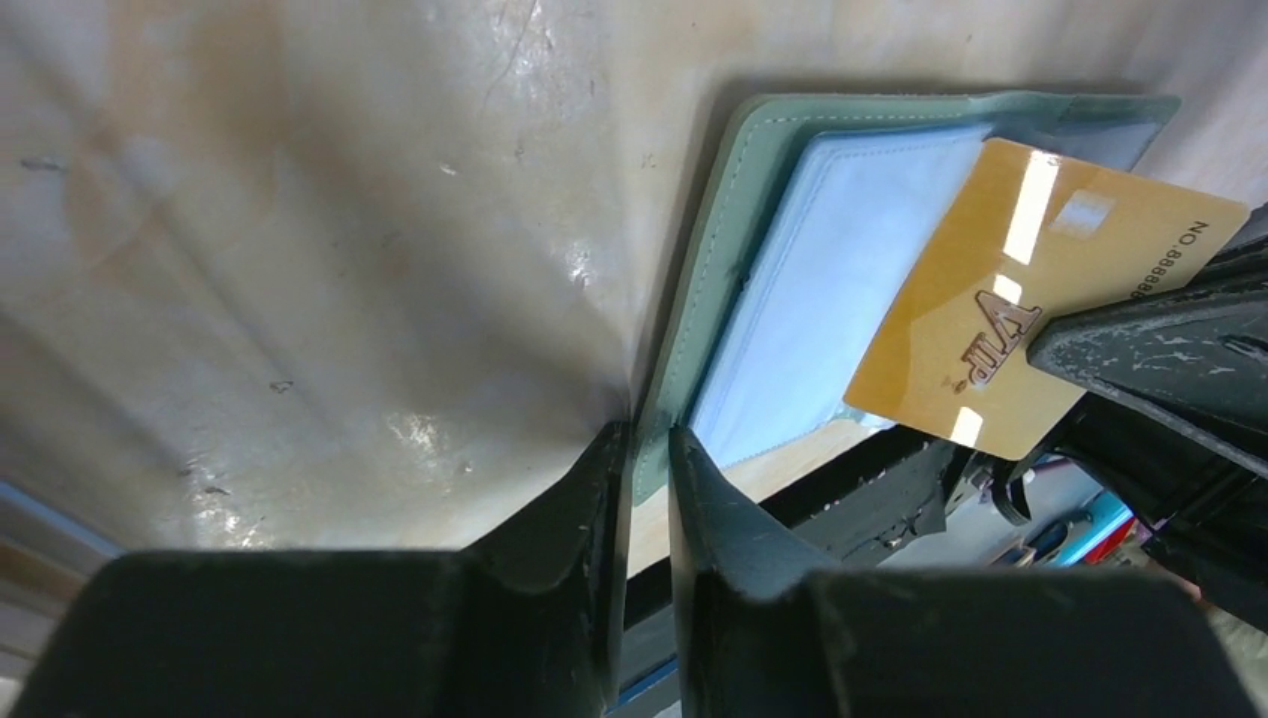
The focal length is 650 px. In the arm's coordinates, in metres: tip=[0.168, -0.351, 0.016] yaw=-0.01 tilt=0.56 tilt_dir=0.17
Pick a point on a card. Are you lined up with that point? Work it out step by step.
Card: at (1068, 235)
Going straight down, the gripper lands at: (643, 441)
Gap right in the image ≈ 0.097 m
Gap up in the image ≈ 0.038 m
Image right, in the arm's axes = (cos(yaw), sin(yaw)) = (cos(-0.01), sin(-0.01)) = (1.000, -0.010)
Image up, in the arm's axes = (-sin(yaw), cos(yaw)) = (0.010, 1.000)
Move = gap right × image right + gap up × image up = 0.097 × (1.000, -0.010) + 0.038 × (0.010, 1.000) = (0.097, 0.037) m
Goal = tip + move = (0.168, -0.351) + (0.097, 0.037) = (0.265, -0.314) m
Distance to move = √(0.097² + 0.037²) = 0.104 m
Lined up (within 0.02 m)? 0.104 ≥ 0.02, so no
